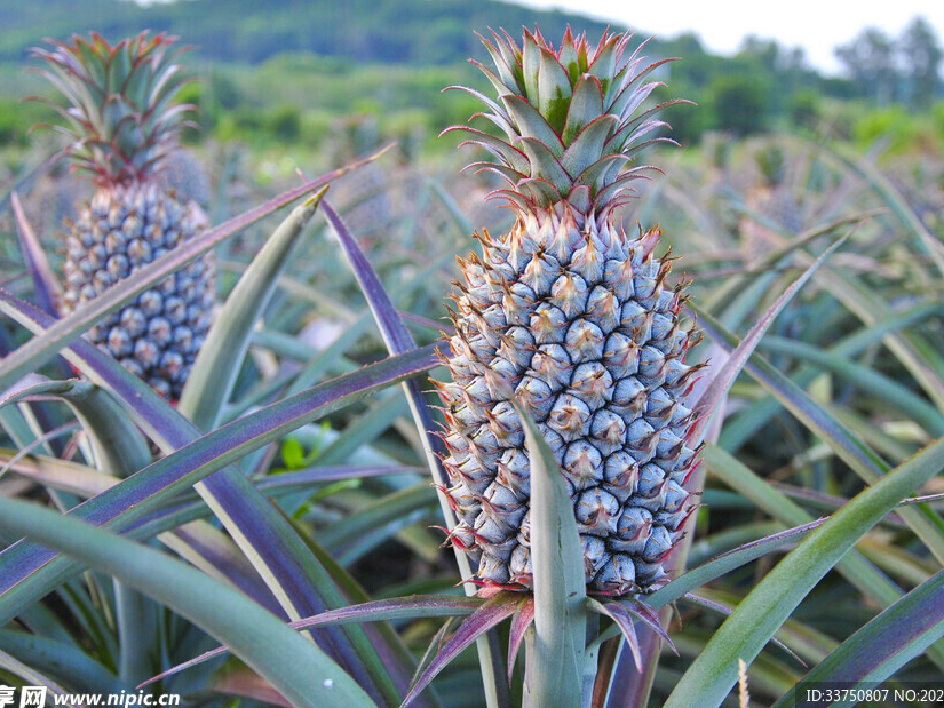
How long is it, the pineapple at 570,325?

0.277 metres

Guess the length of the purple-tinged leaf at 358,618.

0.165 metres

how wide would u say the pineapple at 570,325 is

0.116 metres

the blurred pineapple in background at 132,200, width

0.117 metres

